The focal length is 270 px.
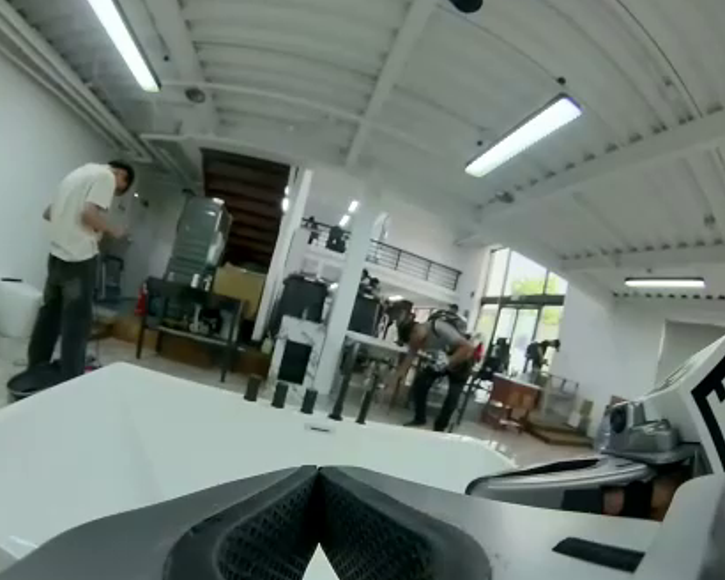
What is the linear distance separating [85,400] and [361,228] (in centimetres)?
311.5

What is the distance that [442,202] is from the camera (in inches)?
143.83

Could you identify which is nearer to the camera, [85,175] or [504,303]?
[85,175]

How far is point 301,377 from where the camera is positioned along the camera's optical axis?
99.01 inches

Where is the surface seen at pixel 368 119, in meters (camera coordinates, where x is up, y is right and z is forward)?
(1.555, 0.097, 2.311)

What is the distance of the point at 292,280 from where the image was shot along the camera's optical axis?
10.876 ft

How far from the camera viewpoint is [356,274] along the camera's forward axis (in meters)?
3.234

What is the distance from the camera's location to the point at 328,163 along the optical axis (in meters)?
3.142

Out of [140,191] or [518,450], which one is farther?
[140,191]

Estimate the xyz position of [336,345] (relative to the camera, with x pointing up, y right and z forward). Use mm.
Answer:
(-654, -293, 3089)

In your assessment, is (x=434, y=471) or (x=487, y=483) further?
(x=434, y=471)

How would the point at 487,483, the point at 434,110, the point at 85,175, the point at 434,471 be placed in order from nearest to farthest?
the point at 487,483 → the point at 434,471 → the point at 85,175 → the point at 434,110

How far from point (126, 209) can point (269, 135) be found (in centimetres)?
282.2

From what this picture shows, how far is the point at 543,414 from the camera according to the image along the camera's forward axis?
14.421ft

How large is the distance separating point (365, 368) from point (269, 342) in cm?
128.2

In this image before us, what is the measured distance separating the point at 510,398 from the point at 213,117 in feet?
17.609

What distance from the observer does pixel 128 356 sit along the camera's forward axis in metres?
1.990

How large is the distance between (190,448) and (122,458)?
0.215m

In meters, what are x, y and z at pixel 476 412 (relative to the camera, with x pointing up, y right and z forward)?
(-1.875, 1.868, 3.890)

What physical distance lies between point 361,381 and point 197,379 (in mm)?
1873

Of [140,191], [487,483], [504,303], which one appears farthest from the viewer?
[504,303]

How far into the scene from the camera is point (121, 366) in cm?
63.9

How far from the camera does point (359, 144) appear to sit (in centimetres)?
275.5
